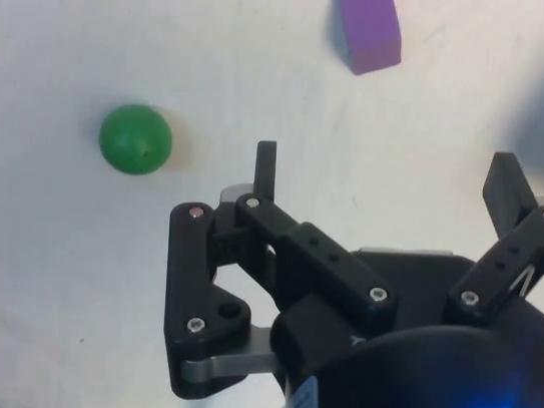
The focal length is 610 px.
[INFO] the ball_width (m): 0.044
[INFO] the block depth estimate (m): 0.334
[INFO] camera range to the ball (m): 0.367
